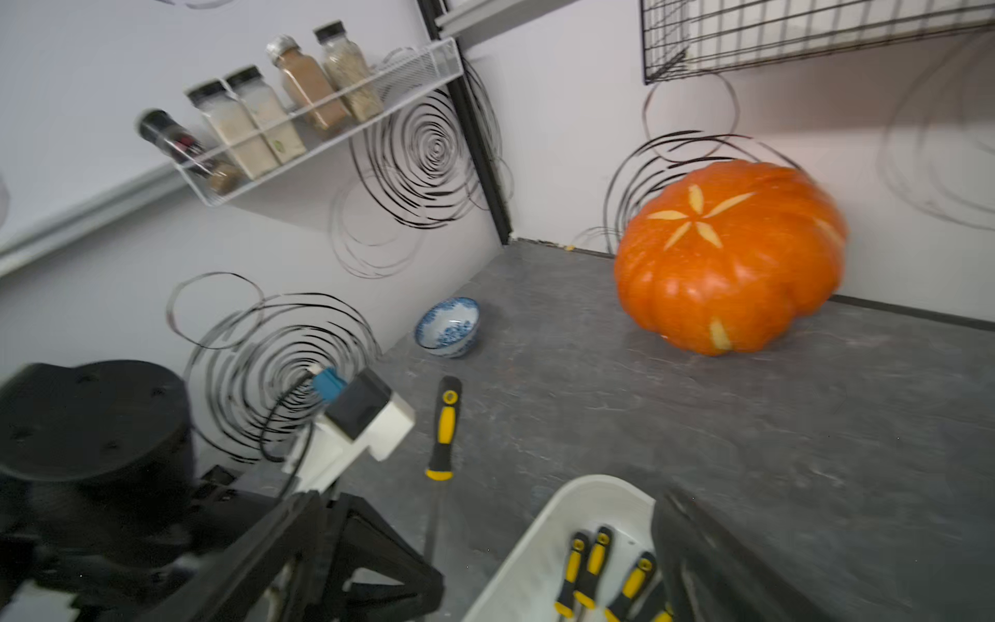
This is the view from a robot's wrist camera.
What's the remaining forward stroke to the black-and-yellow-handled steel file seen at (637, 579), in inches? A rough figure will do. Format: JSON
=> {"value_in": 4}
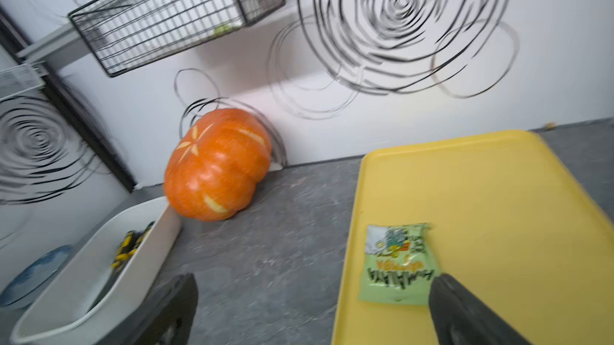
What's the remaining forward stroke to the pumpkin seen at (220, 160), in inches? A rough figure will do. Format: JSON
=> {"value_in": 12}
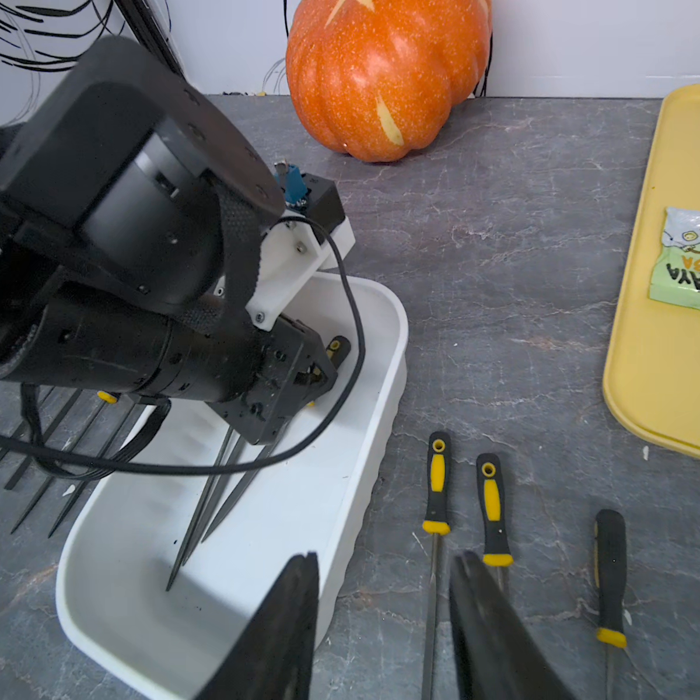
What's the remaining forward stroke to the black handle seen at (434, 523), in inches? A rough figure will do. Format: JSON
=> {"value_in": 4}
